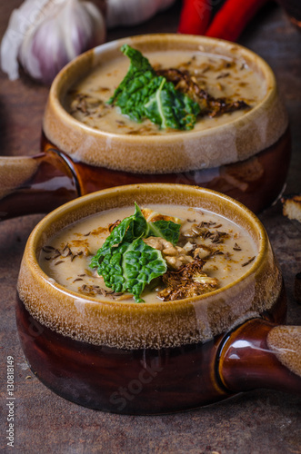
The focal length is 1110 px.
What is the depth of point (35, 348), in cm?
49.3
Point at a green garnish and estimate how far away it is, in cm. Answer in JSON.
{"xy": [134, 254], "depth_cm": 50.1}
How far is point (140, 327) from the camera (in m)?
0.462
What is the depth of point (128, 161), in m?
0.582
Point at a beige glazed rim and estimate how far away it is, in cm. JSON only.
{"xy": [148, 314], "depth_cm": 46.0}
